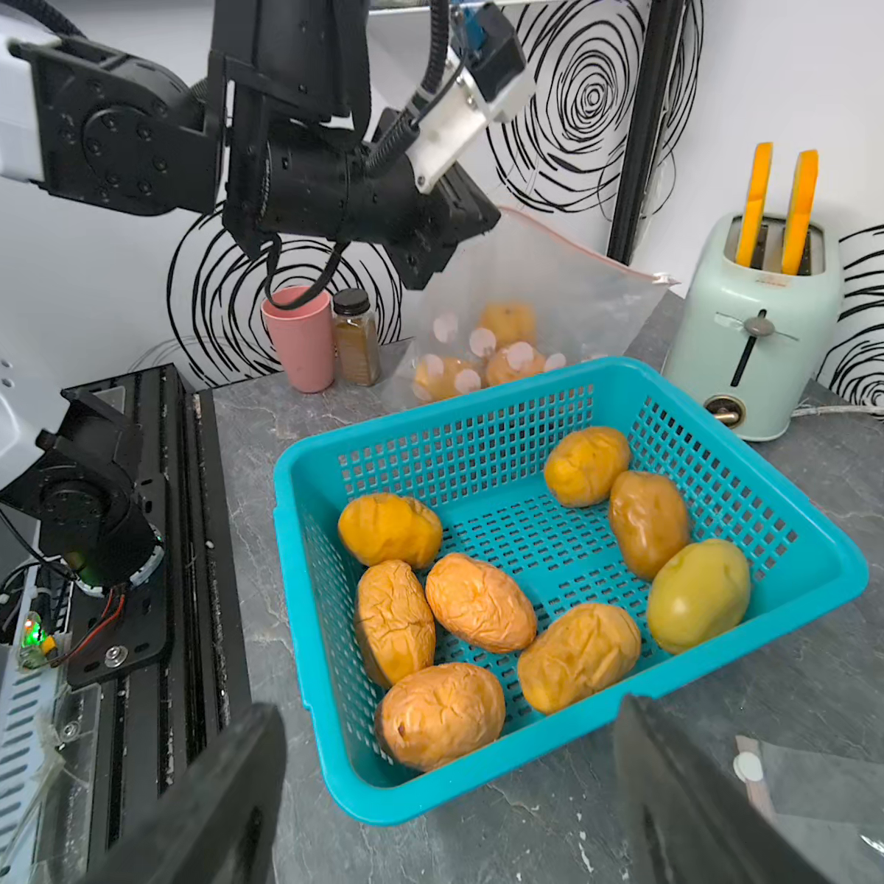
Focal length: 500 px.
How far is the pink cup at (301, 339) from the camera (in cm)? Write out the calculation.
True size ≈ 6.9 cm
Opposite edges: (272, 341), (333, 337)
Size in pixels = √((333 − 272)² + (341 − 337)²) = 61 px
Distance from the camera = focal length × true size ÷ size in pixels = 500 × 6.9 ÷ 61 = 56.6 cm
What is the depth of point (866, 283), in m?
0.559
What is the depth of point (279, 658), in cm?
38.7
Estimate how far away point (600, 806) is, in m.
0.312
